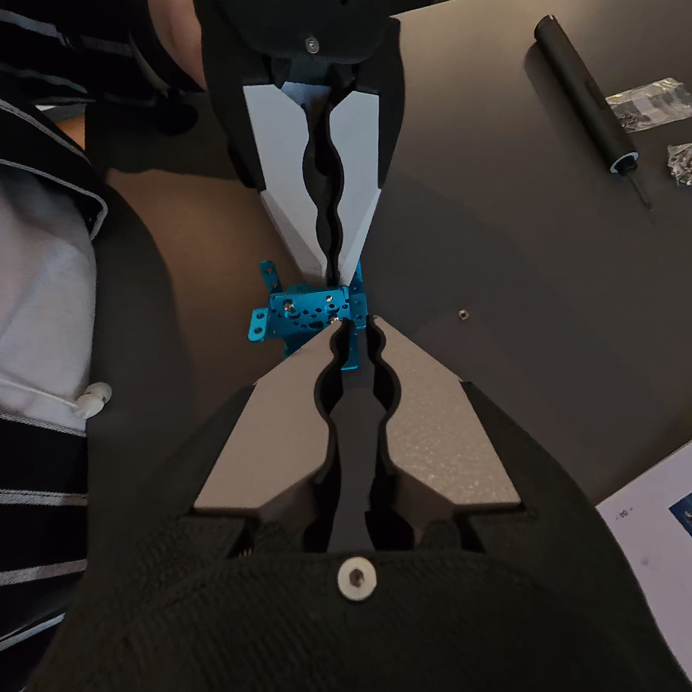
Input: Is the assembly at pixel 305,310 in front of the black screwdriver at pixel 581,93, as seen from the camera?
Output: Yep
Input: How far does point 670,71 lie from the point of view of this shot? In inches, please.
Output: 10
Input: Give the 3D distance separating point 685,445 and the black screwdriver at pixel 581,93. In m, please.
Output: 0.24
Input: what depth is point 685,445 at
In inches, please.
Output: 6
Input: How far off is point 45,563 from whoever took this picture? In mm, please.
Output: 166
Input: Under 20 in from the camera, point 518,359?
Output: Yep
